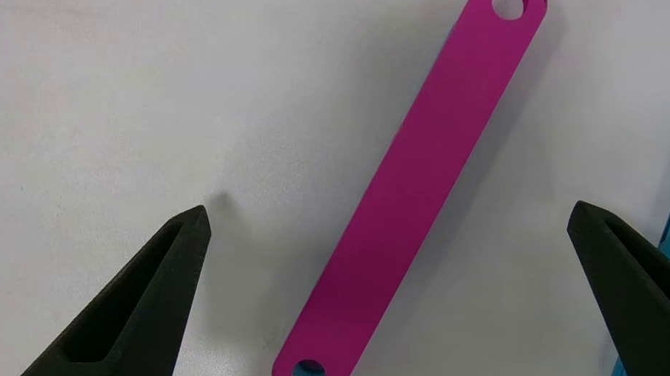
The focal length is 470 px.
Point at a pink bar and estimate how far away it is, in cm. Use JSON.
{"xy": [489, 40], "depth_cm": 12.8}
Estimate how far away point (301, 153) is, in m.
0.14
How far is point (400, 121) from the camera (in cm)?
13.9
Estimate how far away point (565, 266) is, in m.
0.14
